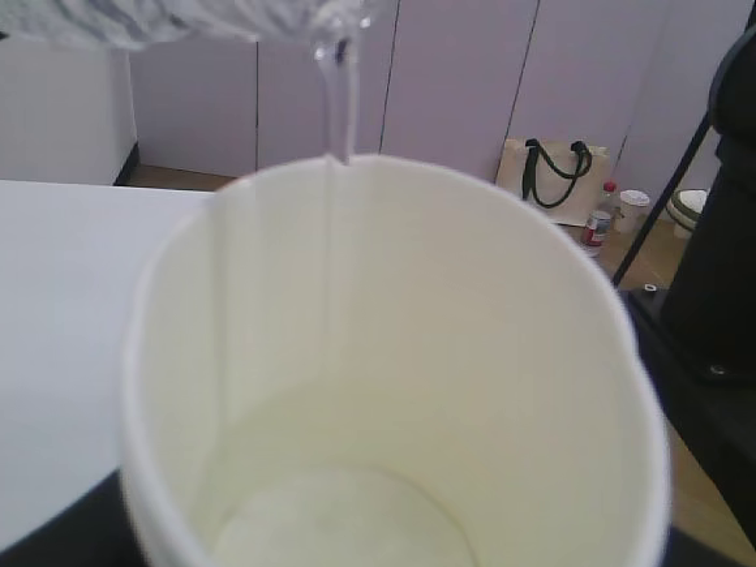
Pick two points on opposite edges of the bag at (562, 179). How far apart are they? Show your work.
Actual span ≈ 36.7 cm
Edge pixels: (500, 164), (602, 190)
Span in pixels = √((602 − 500)² + (190 − 164)²) = 105 px
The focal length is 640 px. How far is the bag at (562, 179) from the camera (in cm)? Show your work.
Distance from the camera = focal length × actual span / span in pixels = 640 × 36.7 / 105 = 223.7 cm
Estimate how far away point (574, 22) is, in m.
1.93
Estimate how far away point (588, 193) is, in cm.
221.0
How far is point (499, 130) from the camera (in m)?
2.09
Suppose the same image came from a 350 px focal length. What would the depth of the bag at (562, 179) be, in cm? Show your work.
Distance from the camera = focal length × actual span / span in pixels = 350 × 36.7 / 105 = 122.3 cm
